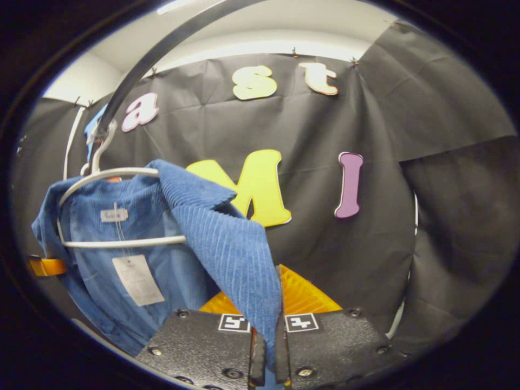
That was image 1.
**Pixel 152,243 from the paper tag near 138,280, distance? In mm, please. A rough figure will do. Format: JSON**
{"estimate_mm": 82}

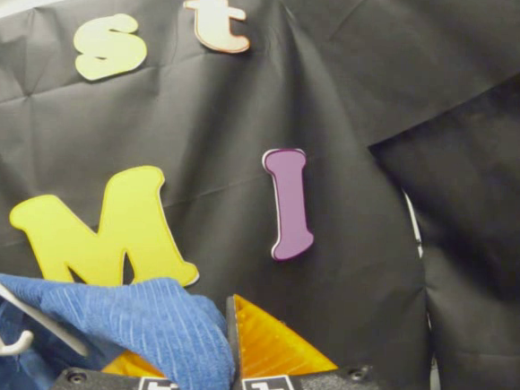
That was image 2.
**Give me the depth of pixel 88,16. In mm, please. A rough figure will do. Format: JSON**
{"estimate_mm": 603}

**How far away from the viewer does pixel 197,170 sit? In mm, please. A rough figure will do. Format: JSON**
{"estimate_mm": 645}

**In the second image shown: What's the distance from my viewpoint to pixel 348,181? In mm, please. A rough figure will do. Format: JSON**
{"estimate_mm": 776}

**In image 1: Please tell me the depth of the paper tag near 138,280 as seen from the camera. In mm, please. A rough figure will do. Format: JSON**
{"estimate_mm": 165}

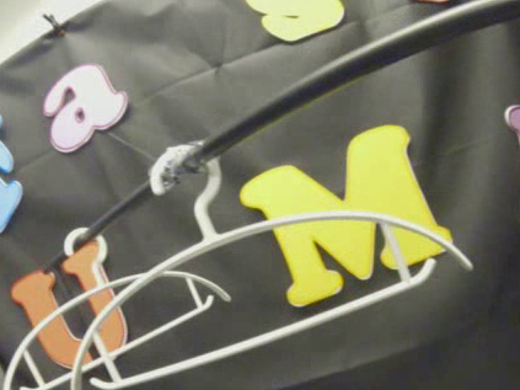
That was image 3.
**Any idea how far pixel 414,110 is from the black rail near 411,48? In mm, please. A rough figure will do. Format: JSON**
{"estimate_mm": 651}

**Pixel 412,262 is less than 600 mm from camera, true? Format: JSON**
{"estimate": false}

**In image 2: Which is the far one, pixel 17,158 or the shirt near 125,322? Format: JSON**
{"estimate": "pixel 17,158"}

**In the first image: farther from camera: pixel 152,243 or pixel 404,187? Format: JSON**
{"estimate": "pixel 404,187"}

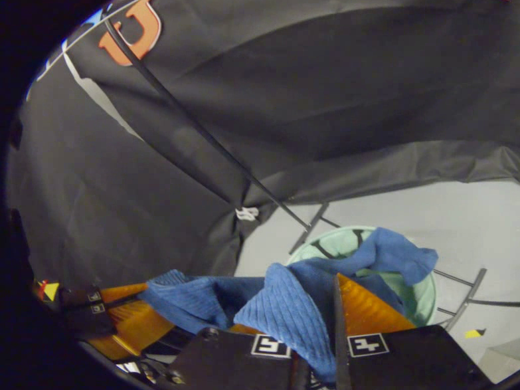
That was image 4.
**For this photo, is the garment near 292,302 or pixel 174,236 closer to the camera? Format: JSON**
{"estimate": "garment near 292,302"}

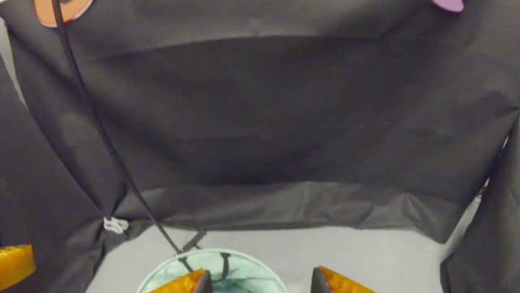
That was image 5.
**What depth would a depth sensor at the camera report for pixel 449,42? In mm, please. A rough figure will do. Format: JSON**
{"estimate_mm": 574}

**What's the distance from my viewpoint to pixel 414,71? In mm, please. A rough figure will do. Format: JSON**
{"estimate_mm": 676}

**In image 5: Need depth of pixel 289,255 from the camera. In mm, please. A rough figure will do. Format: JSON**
{"estimate_mm": 995}

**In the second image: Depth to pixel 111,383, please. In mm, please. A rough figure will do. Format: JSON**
{"estimate_mm": 57}

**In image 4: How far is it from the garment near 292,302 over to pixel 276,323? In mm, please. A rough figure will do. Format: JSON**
{"estimate_mm": 16}

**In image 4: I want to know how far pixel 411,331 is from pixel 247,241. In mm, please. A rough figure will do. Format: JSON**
{"estimate_mm": 1260}

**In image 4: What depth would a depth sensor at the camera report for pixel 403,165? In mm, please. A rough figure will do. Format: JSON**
{"estimate_mm": 779}

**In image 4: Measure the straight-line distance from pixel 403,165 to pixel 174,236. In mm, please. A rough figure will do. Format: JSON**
{"estimate_mm": 1270}

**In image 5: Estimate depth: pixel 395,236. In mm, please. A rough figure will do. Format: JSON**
{"estimate_mm": 966}

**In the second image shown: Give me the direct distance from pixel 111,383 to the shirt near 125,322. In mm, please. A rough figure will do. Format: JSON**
{"estimate_mm": 37}

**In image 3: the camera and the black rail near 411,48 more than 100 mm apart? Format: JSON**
{"estimate": true}

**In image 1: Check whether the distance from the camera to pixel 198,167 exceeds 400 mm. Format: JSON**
{"estimate": true}

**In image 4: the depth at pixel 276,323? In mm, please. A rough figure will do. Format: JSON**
{"estimate_mm": 78}

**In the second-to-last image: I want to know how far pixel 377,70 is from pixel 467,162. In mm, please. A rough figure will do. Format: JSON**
{"estimate_mm": 662}

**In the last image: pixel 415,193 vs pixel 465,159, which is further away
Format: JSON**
{"estimate": "pixel 415,193"}

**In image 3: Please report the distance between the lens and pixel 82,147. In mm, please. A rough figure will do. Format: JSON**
{"estimate_mm": 873}

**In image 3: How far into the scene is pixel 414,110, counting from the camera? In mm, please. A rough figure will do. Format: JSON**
{"estimate_mm": 790}

